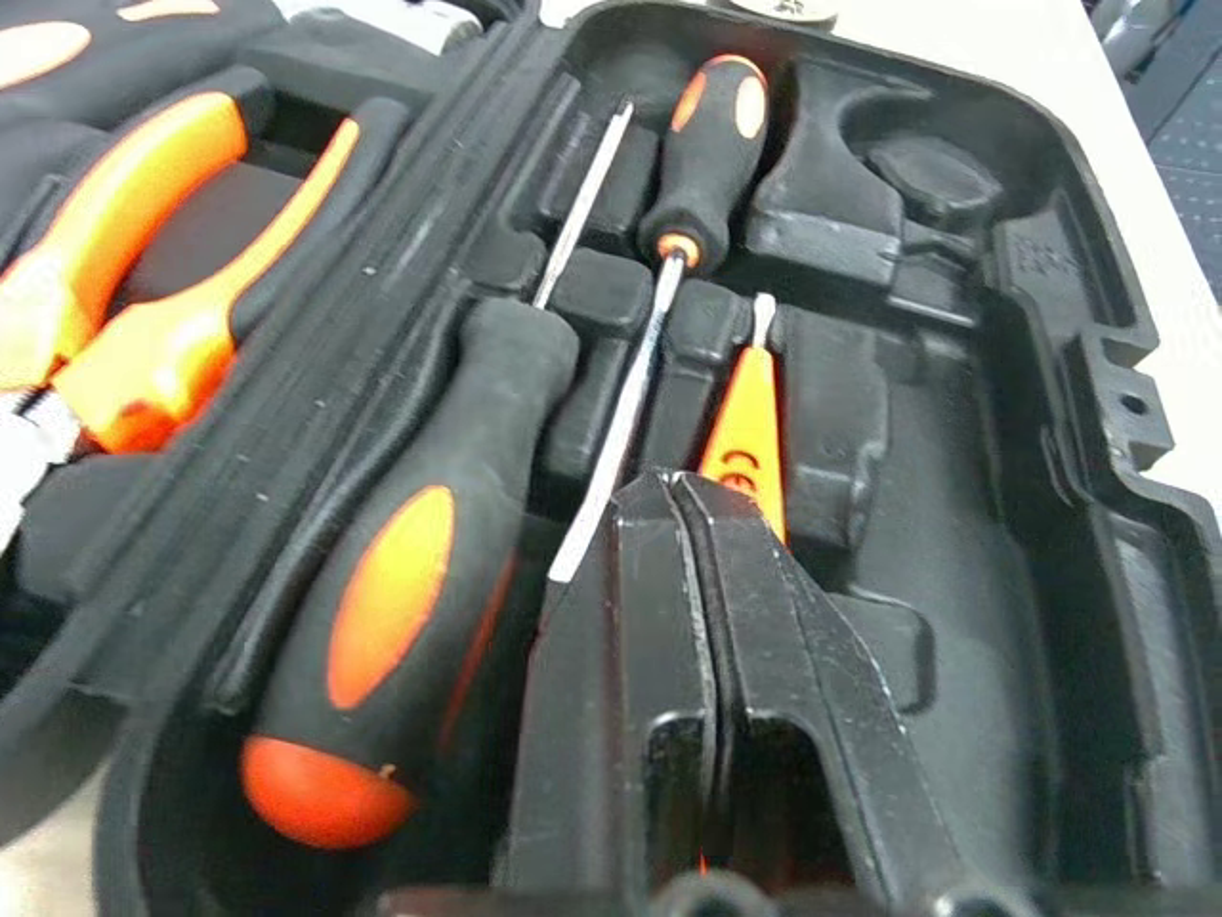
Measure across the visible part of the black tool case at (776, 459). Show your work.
True size ≈ 17.3 cm
Edge pixels: (83, 459), (1156, 459)
Size in the image = 1156 − 83 = 1073 px
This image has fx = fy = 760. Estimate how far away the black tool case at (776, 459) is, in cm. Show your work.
Depth = focal length × true size / size in the image = 760 × 17.3 / 1073 = 12.3 cm
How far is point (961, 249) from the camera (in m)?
0.176
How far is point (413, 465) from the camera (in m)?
0.109
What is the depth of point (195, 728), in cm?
8.6
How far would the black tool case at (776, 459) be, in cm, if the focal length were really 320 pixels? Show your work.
Depth = focal length × true size / size in the image = 320 × 17.3 / 1073 = 5.2 cm
